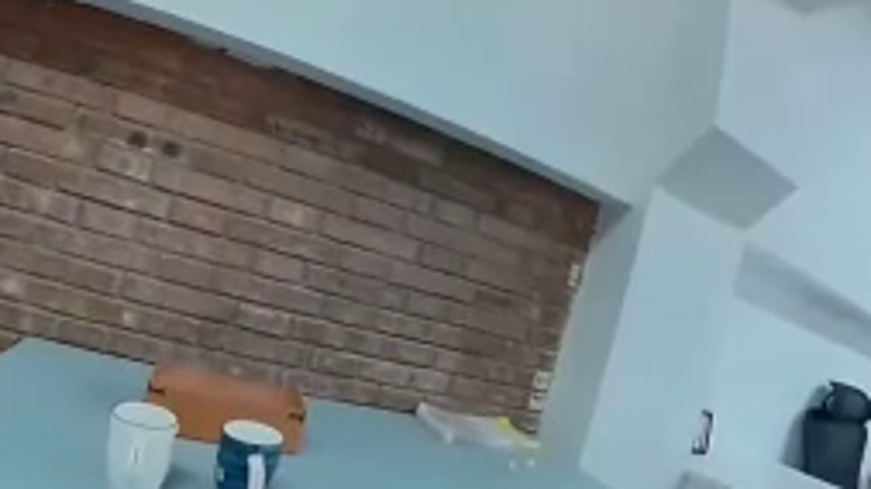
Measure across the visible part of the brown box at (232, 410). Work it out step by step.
Physical size ≈ 23.3 cm
Edges: (149, 394), (304, 425)
Size in pixels = √((304 - 149)² + (425 - 394)²) = 158 px
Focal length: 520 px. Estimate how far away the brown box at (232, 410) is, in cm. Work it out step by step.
Distance = focal length × physical size / size in pixels = 520 × 23.3 / 158 = 76.7 cm
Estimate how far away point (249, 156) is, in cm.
101.8
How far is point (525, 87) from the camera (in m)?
1.103
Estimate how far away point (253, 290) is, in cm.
105.2
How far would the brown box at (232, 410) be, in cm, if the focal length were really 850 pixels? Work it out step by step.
Distance = focal length × physical size / size in pixels = 850 × 23.3 / 158 = 125.3 cm
